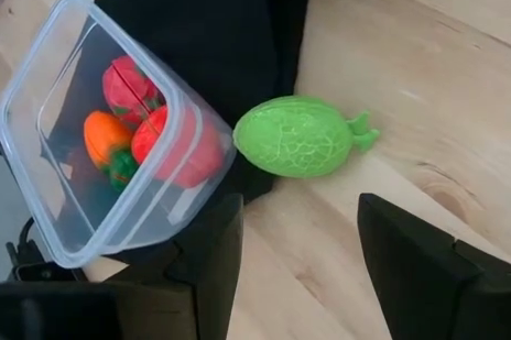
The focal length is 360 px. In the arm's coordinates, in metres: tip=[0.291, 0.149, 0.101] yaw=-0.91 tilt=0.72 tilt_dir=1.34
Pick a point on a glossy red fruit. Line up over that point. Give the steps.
Glossy red fruit: at (200, 167)
Going straight down, the gripper lands at: (387, 211)
Offset right in the image ≈ -0.102 m
Offset up in the image ≈ 0.026 m
Image right, in the arm's axes = (cos(yaw), sin(yaw)) = (cos(-0.91), sin(-0.91)) = (0.614, -0.790)
Image up, in the arm's axes = (-sin(yaw), cos(yaw)) = (0.790, 0.614)
Move = offset right × image right + offset up × image up = -0.102 × (0.614, -0.790) + 0.026 × (0.790, 0.614) = (-0.042, 0.097) m
Target = tip + move = (0.291, 0.149) + (-0.042, 0.097) = (0.249, 0.246) m
Distance to move = √((-0.042)² + 0.097²) = 0.106 m
Lined up already (within 0.02 m)? 0.106 ≥ 0.02, so no
